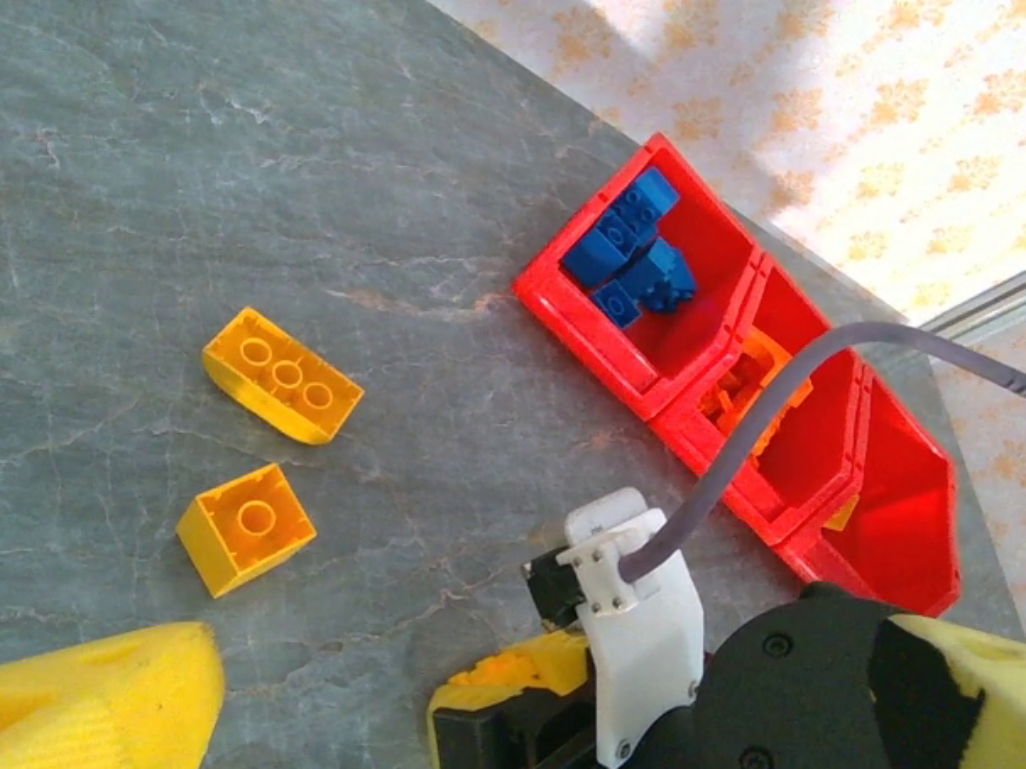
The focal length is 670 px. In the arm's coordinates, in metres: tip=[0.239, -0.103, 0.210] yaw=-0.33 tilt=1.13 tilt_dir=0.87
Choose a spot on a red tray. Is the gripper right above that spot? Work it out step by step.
Red tray: pixel (592, 345)
Spot straight below the gripper: (203, 746)
Error right in the picture: about 0.161 m
Error up in the picture: about 0.223 m
Picture right, in the arm's axes = (cos(yaw), sin(yaw)) = (cos(-0.33), sin(-0.33)) = (0.946, -0.324)
Picture up, in the arm's axes = (-sin(yaw), cos(yaw)) = (0.324, 0.946)
Move = error right * picture right + error up * picture up = 0.161 * (0.946, -0.324) + 0.223 * (0.324, 0.946) = (0.225, 0.159) m
Target = tip + move = (0.239, -0.103) + (0.225, 0.159) = (0.464, 0.056) m
Length of the move = sqrt(0.225^2 + 0.159^2) = 0.276 m
Lined up (within 0.02 m)? 0.276 >= 0.02, so no
